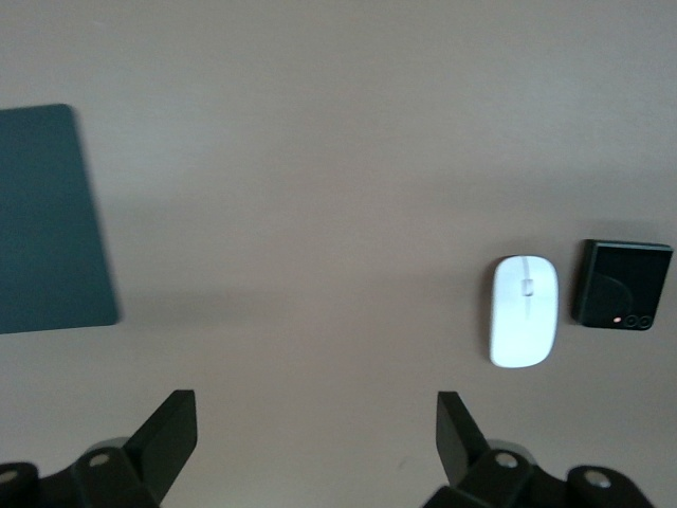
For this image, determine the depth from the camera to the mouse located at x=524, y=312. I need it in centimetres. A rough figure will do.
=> 37
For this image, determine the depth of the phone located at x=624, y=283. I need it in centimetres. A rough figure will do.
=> 38
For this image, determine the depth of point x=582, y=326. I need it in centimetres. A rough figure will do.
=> 40
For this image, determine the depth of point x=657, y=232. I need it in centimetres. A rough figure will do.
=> 38
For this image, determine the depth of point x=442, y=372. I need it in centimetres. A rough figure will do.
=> 41
